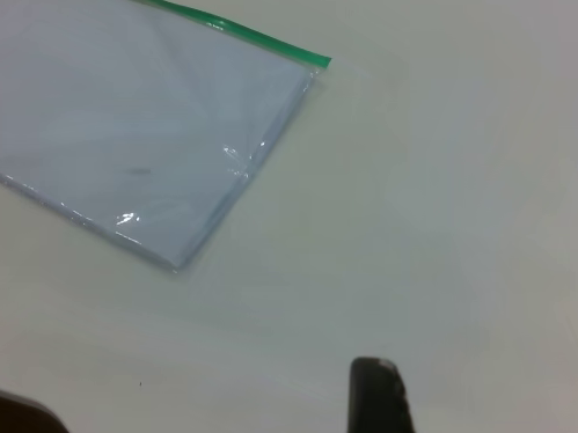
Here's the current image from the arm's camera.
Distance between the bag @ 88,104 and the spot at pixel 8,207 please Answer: 4.3 inches.
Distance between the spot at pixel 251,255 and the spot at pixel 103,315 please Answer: 4.5 inches.
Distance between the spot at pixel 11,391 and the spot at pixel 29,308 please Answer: 2.3 inches.
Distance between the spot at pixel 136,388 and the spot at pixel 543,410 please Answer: 10.6 inches.
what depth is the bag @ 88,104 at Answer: 22.4 inches.
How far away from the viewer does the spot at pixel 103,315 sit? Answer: 18.9 inches.
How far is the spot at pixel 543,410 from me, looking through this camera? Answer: 18.9 inches.
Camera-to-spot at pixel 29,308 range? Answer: 18.8 inches.
